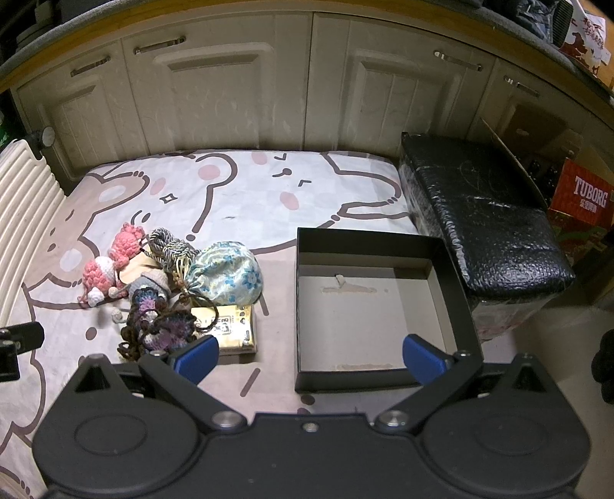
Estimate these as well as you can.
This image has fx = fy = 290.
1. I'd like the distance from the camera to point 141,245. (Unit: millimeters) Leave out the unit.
389
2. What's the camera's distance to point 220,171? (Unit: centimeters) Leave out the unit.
50.3
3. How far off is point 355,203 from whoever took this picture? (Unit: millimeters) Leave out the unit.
481
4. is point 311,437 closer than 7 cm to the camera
Yes
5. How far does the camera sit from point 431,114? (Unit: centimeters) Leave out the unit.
48.4
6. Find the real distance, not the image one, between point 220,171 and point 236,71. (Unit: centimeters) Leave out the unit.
19.4
